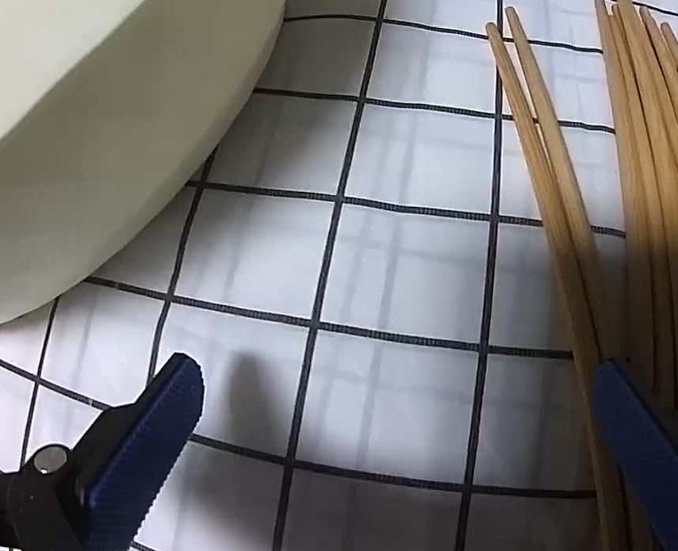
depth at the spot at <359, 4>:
17.2 centimeters
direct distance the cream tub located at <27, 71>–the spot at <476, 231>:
18.7 centimeters
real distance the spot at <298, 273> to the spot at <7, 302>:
8.9 centimeters
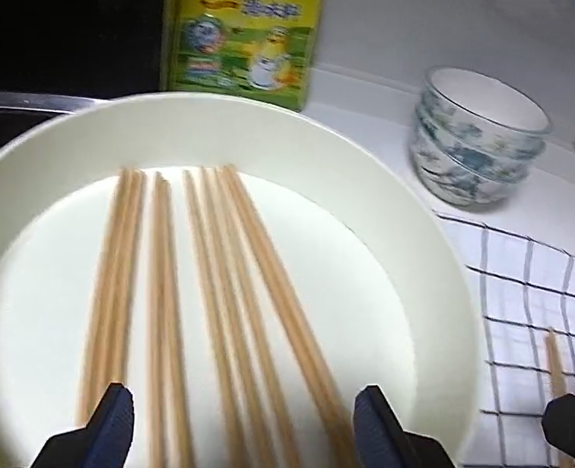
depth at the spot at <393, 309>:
28.9 centimeters
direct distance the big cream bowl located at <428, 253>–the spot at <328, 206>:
8.5 centimeters
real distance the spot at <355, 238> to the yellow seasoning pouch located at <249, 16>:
22.5 centimeters
